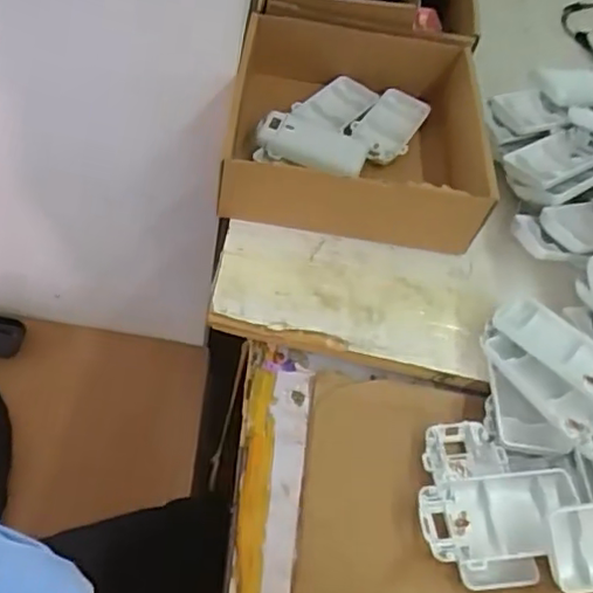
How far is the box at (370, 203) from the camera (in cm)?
56.3
